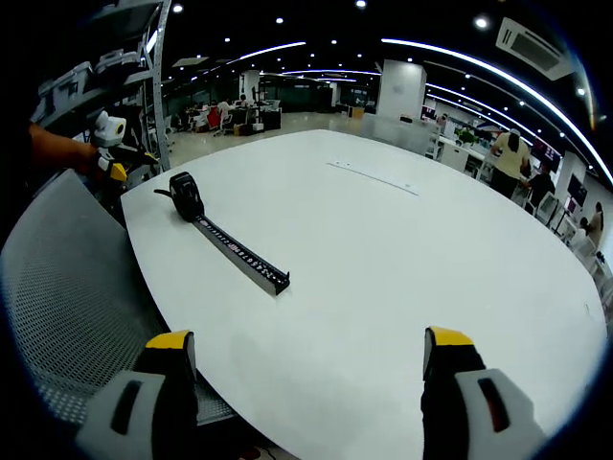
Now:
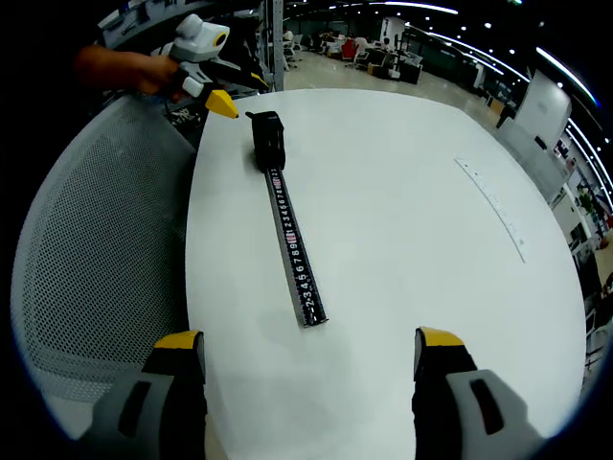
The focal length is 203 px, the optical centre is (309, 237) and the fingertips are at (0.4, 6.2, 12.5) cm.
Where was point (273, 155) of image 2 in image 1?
[193, 208]
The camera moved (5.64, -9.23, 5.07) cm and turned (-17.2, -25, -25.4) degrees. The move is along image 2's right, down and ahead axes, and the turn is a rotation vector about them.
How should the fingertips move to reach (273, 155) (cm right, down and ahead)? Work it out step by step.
Match in image 1: (193, 208)
Lens distortion: too large to triangulate
Depth by eye ≈ 29.1 cm
Right of the camera ≈ -5.6 cm
Down from the camera ≈ -12.5 cm
From the fingertips = (right, down, depth) - fingertips = (-5.6, -12.5, 29.1) - (0.4, 6.2, 12.5) = (-6.0, -18.7, 16.6) cm
Between the fingers? no
